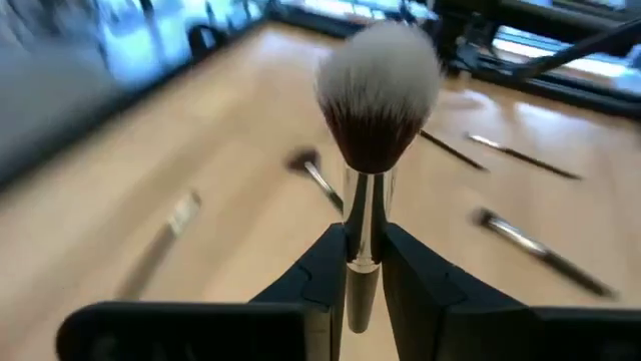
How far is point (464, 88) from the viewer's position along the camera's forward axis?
1.948 ft

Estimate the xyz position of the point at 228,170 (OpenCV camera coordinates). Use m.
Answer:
(-0.112, -0.015, 0.383)

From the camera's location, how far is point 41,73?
2.10 metres

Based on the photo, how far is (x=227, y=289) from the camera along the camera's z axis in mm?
283

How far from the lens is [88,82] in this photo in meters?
2.08

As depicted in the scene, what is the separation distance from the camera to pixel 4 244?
289 millimetres

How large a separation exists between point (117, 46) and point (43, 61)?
474mm

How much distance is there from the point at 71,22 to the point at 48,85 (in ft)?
2.54

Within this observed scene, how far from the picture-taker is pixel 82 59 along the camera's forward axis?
89.52 inches

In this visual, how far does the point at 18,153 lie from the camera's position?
344 mm

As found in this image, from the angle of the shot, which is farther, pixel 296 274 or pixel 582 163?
pixel 582 163

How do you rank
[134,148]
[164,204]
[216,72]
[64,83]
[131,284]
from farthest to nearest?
[64,83]
[216,72]
[134,148]
[164,204]
[131,284]

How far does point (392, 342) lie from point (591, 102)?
0.61m

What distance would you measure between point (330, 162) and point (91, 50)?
2785mm

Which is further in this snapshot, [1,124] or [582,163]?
[1,124]

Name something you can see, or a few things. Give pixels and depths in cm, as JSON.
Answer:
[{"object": "fluffy brush", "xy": [379, 90], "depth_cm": 7.2}]

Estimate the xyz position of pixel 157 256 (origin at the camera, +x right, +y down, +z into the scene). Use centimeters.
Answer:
(-15.3, 6.7, 29.8)

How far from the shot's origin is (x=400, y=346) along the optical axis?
8.3cm
